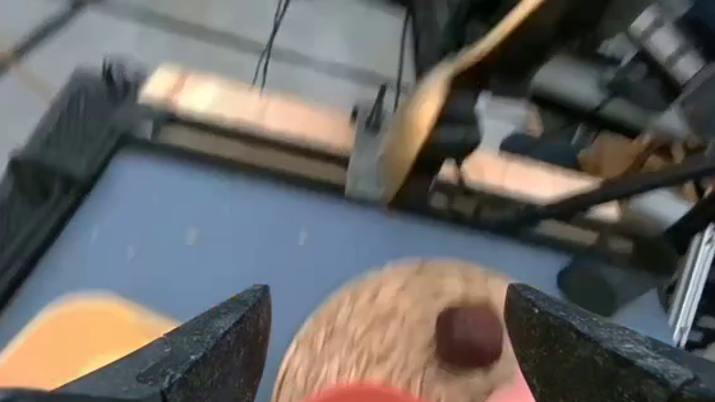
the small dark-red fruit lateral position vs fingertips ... right 8 cm
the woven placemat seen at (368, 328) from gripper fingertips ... 32 cm
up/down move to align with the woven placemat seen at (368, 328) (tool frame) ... down 18 cm
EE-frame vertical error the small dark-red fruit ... down 15 cm
